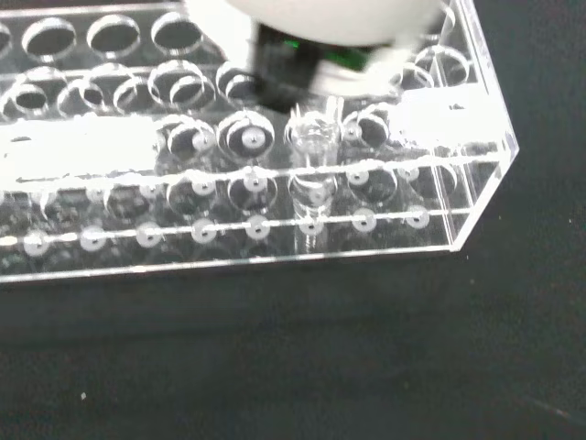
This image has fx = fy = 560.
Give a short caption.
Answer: Clear tube rack seen from a wrist camera
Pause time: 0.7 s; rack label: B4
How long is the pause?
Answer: 0.7 s
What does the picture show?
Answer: A clear plastic rack with round holes sits on a dark surface, with a blurry white and black object above it.
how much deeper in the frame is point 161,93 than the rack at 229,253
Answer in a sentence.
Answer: The range offset of point 161,93 beyond the rack at 229,253 is 4.2cm.
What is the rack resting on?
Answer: The rack is on a dark, nearly black surface.
